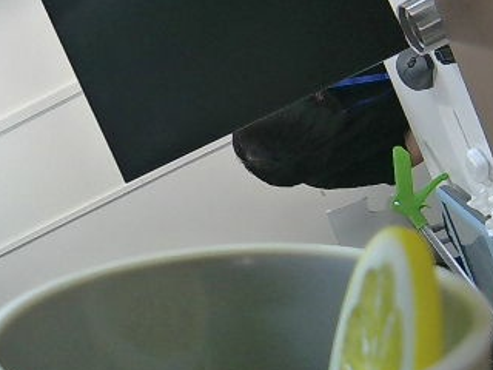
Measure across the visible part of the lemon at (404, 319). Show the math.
Physical size ≈ 1.9 cm
Opposite edges: (341, 310), (444, 326)
Size in pixels = √((444 − 341)² + (326 − 310)²) = 104 px
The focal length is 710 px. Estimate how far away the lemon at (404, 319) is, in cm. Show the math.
Distance from the camera = focal length × physical size / size in pixels = 710 × 1.9 / 104 = 13.0 cm
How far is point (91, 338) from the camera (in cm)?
14.1
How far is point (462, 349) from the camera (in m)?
0.113
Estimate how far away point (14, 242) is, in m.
2.669
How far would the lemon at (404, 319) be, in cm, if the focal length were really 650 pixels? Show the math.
Distance from the camera = focal length × physical size / size in pixels = 650 × 1.9 / 104 = 11.9 cm
